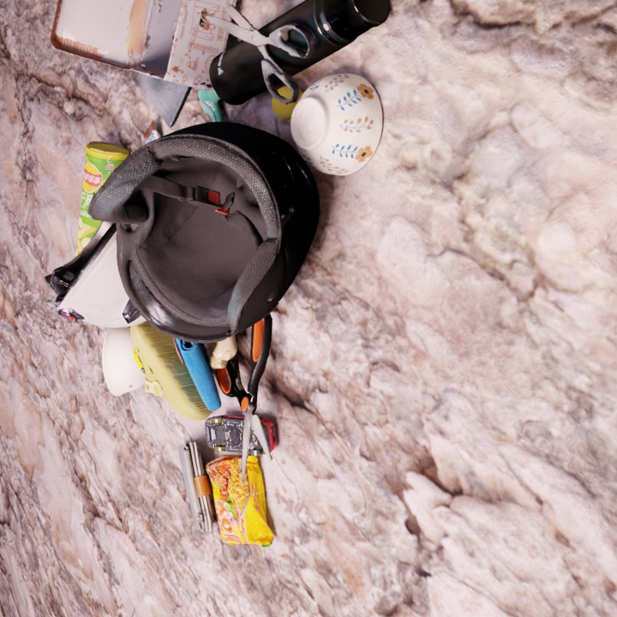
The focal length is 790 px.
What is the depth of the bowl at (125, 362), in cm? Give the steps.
Opposite edges: (109, 329), (129, 392)
Physical span ~ 10.7 cm
Span in pixels = sqrt((129 - 109)**2 + (392 - 329)**2) = 66 px
Distance from the camera = focal length * physical span / span in pixels = 790 * 10.7 / 66 = 128.1 cm
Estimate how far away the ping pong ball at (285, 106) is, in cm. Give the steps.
Opposite edges: (284, 86), (284, 120)
Physical span ~ 4.1 cm
Span in pixels = 120 - 86 = 34 px
Distance from the camera = focal length * physical span / span in pixels = 790 * 4.1 / 34 = 95.3 cm
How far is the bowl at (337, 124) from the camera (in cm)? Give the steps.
Opposite edges: (336, 73), (337, 175)
Physical span ~ 11.4 cm
Span in pixels = sqrt((337 - 336)**2 + (175 - 73)**2) = 102 px
Distance from the camera = focal length * physical span / span in pixels = 790 * 11.4 / 102 = 88.3 cm
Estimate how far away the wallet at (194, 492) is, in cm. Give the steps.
Opposite edges: (188, 440), (207, 532)
Physical span ~ 14.0 cm
Span in pixels = sqrt((207 - 188)**2 + (532 - 440)**2) = 94 px
Distance from the camera = focal length * physical span / span in pixels = 790 * 14.0 / 94 = 117.7 cm
